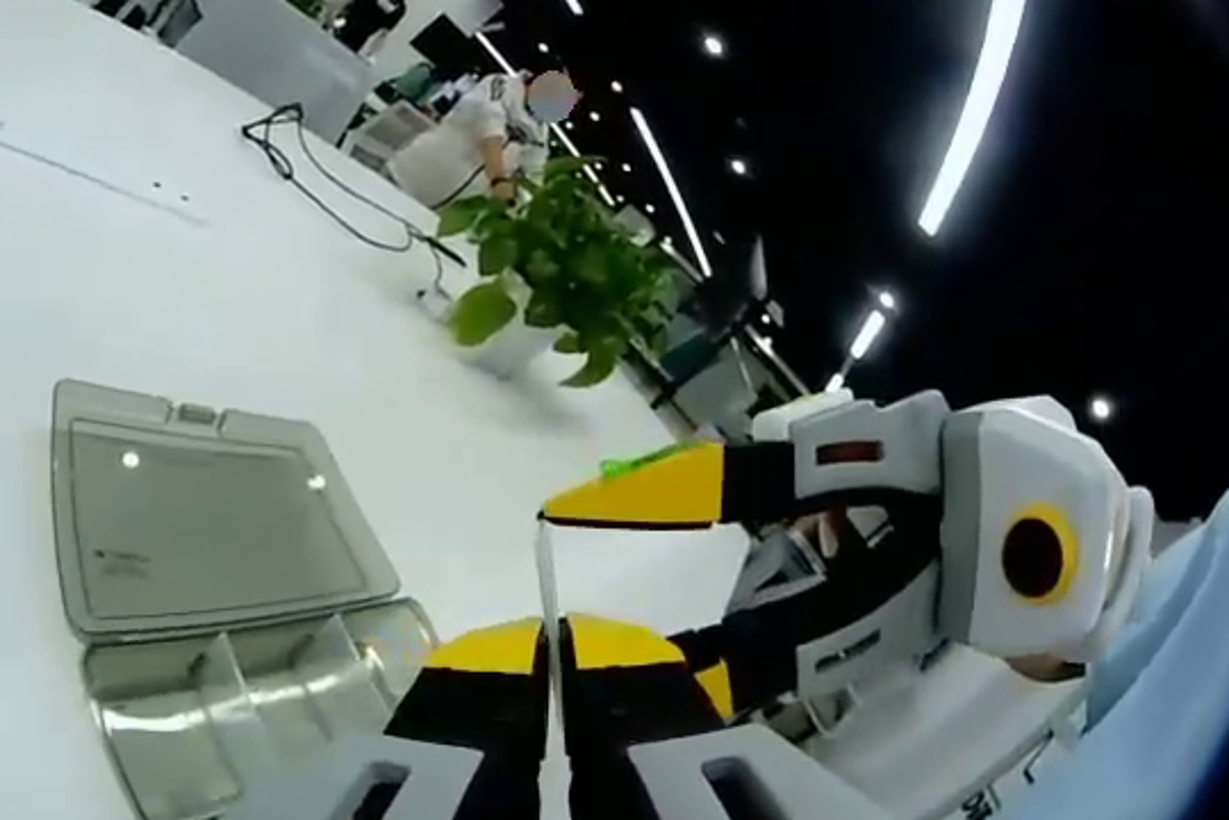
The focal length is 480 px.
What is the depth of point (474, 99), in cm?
145.7
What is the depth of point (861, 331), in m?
4.029
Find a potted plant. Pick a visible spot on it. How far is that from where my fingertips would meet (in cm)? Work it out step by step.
Where the fingertips would meet: at (564, 630), depth ~ 11.6 cm
Potted plant: at (563, 269), depth ~ 59.2 cm
Ahead = object depth - fingertip depth = 59.2 - 11.6 = 47.6 cm
Right of the fingertips ~ 1.2 cm
Down from the fingertips ~ -23.0 cm
Distance = sqrt(ahead**2 + right**2 + down**2) = sqrt(47.6**2 + 1.2**2 + (-23.0)**2) = 52.9 cm
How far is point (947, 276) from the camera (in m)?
2.712
